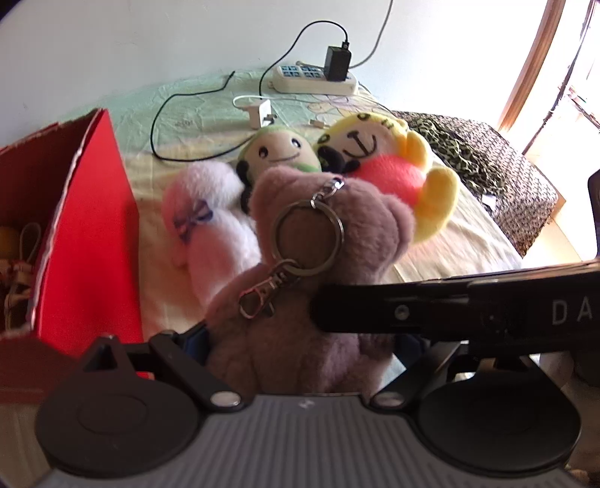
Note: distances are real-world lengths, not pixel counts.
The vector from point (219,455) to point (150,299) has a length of 0.205m.
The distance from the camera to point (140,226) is 0.250m.
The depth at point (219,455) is 0.040m.
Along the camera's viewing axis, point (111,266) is 0.158m out.
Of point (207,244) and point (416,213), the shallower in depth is point (207,244).
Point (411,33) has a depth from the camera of 0.563m.
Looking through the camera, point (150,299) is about 0.208m away.
